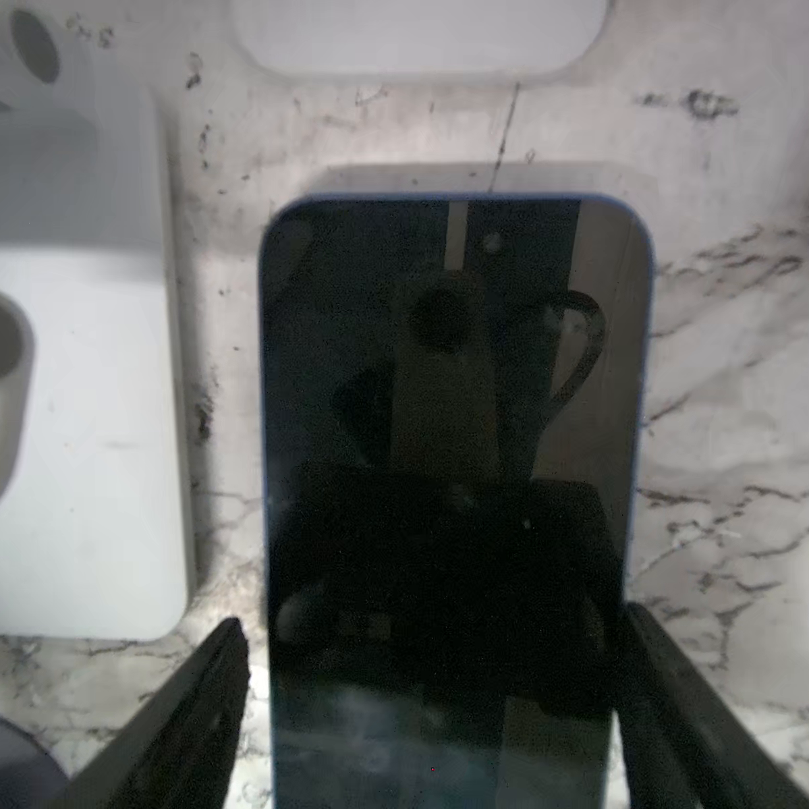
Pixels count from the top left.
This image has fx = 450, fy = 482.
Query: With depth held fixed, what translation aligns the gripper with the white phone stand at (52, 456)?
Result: left by 71 mm and up by 33 mm
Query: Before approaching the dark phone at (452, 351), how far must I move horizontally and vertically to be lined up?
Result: right by 11 mm and up by 56 mm
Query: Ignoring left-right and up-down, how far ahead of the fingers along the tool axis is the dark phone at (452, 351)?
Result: 16 mm
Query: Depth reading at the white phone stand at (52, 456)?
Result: 94 mm
